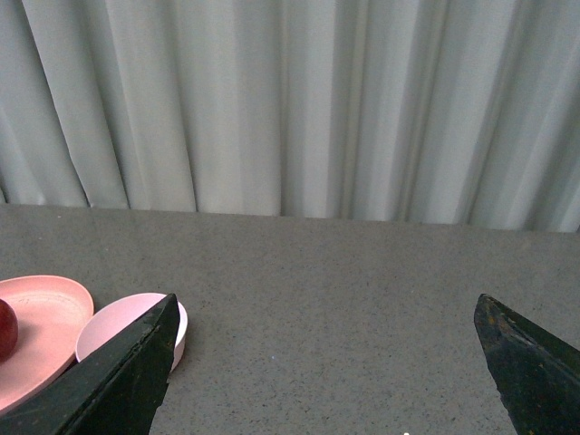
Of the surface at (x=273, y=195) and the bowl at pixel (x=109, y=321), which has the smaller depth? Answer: Pretty sure it's the bowl at pixel (x=109, y=321).
